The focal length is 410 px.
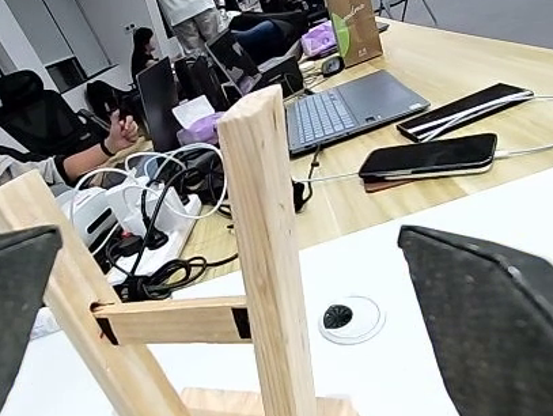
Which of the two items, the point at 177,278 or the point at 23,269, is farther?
the point at 177,278

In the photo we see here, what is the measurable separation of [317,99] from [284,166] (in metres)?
0.856

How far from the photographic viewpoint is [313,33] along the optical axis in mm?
1470

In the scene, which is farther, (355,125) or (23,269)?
(355,125)

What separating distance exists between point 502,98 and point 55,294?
0.647 m

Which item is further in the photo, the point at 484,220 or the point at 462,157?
the point at 462,157

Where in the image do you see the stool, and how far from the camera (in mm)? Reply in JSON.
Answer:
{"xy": [269, 309], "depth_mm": 153}

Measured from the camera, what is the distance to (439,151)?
0.563 metres

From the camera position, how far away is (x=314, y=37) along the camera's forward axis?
1470 millimetres

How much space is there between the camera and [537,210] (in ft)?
1.358

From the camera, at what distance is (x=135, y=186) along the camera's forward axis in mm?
605

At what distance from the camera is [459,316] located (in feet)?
0.263

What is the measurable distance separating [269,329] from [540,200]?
37.0 cm

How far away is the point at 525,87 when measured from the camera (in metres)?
0.662

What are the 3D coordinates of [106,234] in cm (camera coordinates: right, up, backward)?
(-28.9, -4.5, -67.4)

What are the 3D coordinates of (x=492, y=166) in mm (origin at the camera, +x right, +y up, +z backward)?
(248, 48, -514)

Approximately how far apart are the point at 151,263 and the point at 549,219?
17.35 inches

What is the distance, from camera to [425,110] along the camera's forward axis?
722 millimetres
